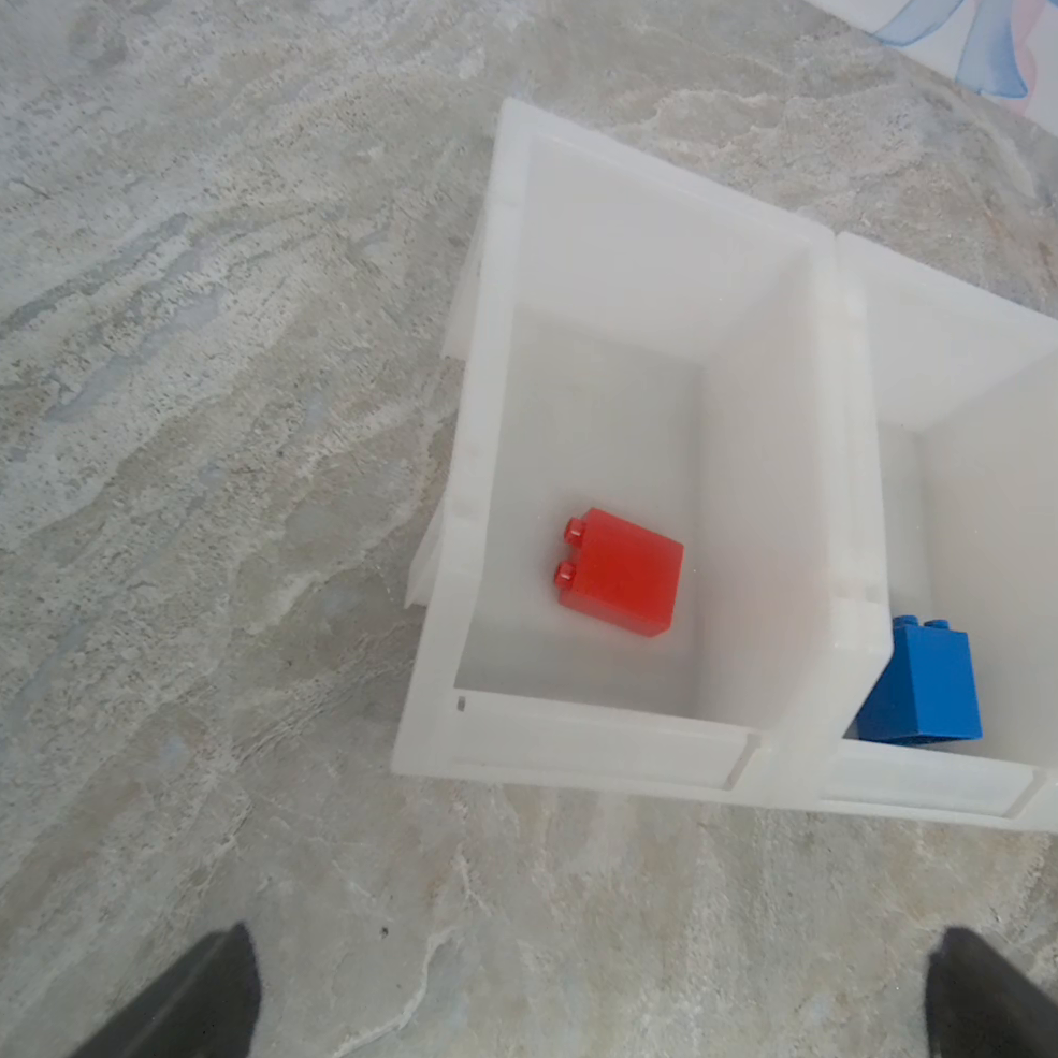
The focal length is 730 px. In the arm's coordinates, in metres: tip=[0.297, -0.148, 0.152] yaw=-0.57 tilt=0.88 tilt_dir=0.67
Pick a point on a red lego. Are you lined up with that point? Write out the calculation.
Red lego: at (619, 576)
Going straight down, the gripper lands at: (413, 898)
Error right in the picture: about 0.061 m
Error up in the picture: about 0.096 m
Picture right, in the arm's axes = (cos(yaw), sin(yaw)) = (cos(-0.57), sin(-0.57)) = (0.842, -0.540)
Picture up, in the arm's axes = (-sin(yaw), cos(yaw)) = (0.540, 0.842)
Move = error right * picture right + error up * picture up = 0.061 * (0.842, -0.540) + 0.096 * (0.540, 0.842) = (0.103, 0.048) m
Target = tip + move = (0.297, -0.148) + (0.103, 0.048) = (0.400, -0.100) m
Distance to move = sqrt(0.103^2 + 0.048^2) = 0.114 m
Lined up (within 0.02 m)? 0.114 >= 0.02, so no
